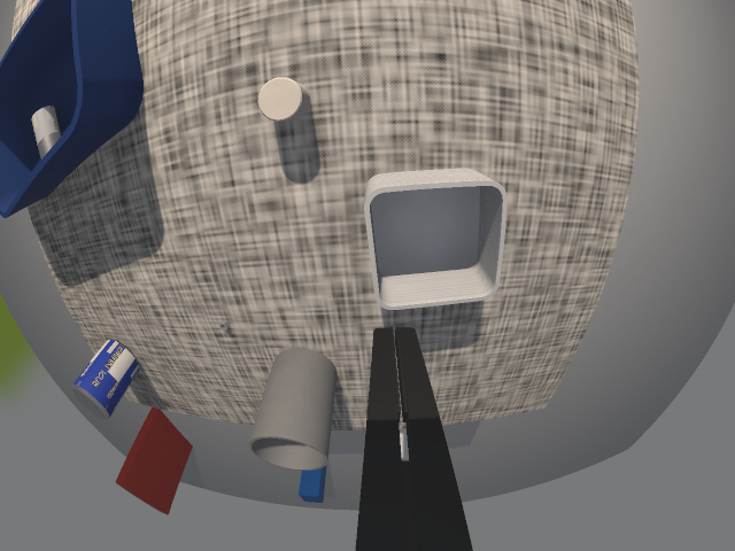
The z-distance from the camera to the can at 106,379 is 272 mm.
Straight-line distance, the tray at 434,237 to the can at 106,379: 461 mm.
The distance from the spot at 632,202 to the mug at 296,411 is 1732 mm.
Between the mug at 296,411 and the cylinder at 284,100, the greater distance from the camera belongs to the mug.
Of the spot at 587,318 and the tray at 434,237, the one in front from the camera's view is the tray at 434,237.
